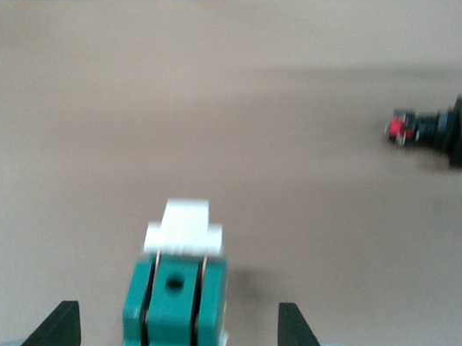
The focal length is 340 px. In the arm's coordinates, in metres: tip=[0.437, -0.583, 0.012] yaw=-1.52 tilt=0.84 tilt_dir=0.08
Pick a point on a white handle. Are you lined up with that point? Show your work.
White handle: at (183, 229)
Where the gripper would land if it went straight down: (179, 321)
Offset right in the picture ≈ 0.004 m
Offset up in the picture ≈ 0.036 m
Picture right, in the arm's axes = (cos(yaw), sin(yaw)) = (cos(-1.52), sin(-1.52)) = (0.051, -0.999)
Picture up, in the arm's axes = (-sin(yaw), cos(yaw)) = (0.999, 0.051)
Move = offset right × picture right + offset up × picture up = 0.004 × (0.051, -0.999) + 0.036 × (0.999, 0.051) = (0.036, -0.002) m
New position = tip + move = (0.437, -0.583) + (0.036, -0.002) = (0.473, -0.585) m
Length of the move = √(0.036² + (-0.002)²) = 0.036 m
Lined up (within 0.02 m)? 0.036 ≥ 0.02, so no
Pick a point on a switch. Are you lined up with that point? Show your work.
Switch: at (175, 325)
Where the gripper would land if it went straight down: (179, 321)
Offset right in the picture ≈ 0.000 m
Offset up in the picture ≈ -0.011 m
Picture right, in the arm's axes = (cos(yaw), sin(yaw)) = (cos(-1.52), sin(-1.52)) = (0.051, -0.999)
Picture up, in the arm's axes = (-sin(yaw), cos(yaw)) = (0.999, 0.051)
Move = offset right × picture right + offset up × picture up = 0.000 × (0.051, -0.999) + (-0.011) × (0.999, 0.051) = (-0.011, -0.001) m
New position = tip + move = (0.437, -0.583) + (-0.011, -0.001) = (0.426, -0.584) m
Length of the move = √((-0.011)² + (-0.001)²) = 0.011 m
Lined up (within 0.02 m)? 0.011 < 0.02, so yes
